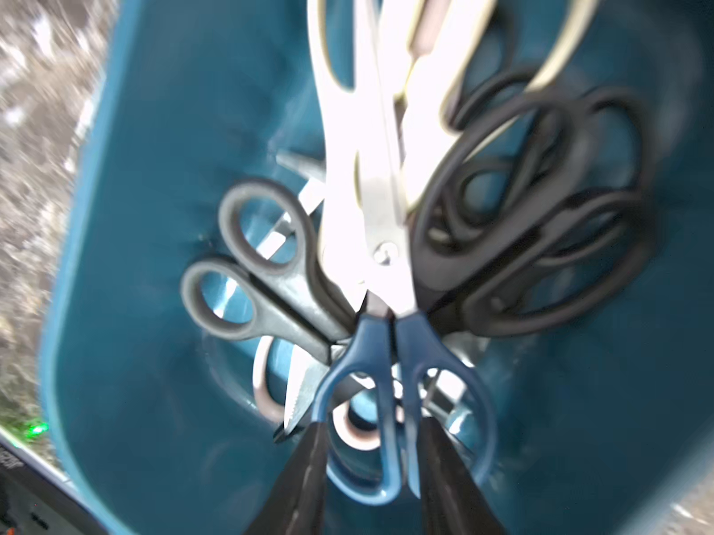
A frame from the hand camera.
Along the viewing direction, how far away is the blue-handled scissors near (x=375, y=342)? No need to be exact. Reply in plain English.
Answer: Approximately 95 mm.
Is point (x=140, y=192) farther from the camera than point (x=643, y=392), or is it the other way around? Reply in plain English.
Answer: The more distant is point (x=140, y=192).
From where this photo was taken, how far away is point (x=165, y=414)? No need to be exact. Reply in plain English.
Answer: Point (x=165, y=414) sits about 132 mm away.
How much distance lies between the storage box near (x=150, y=186) and the blue-handled scissors near (x=375, y=342), point to point? No need to be exact. Reply in plain English.
Answer: It's about 87 mm.
Measure how far point (x=646, y=72) and point (x=483, y=353) are from each other. No need to be exact. Reply in plain English.
Answer: They're about 110 mm apart.
Distance of point (x=140, y=192) relative to point (x=201, y=208)? No need to be exact. Reply in plain English.
Answer: Straight line: 25 mm.
Along the viewing direction, how far away is point (x=259, y=87)? No need to be exact. Reply in plain English.
Answer: Looks like 114 mm.
For this image, determine the depth of point (x=483, y=353). No need to be exact. Reply in plain English.
Answer: 125 mm or so.
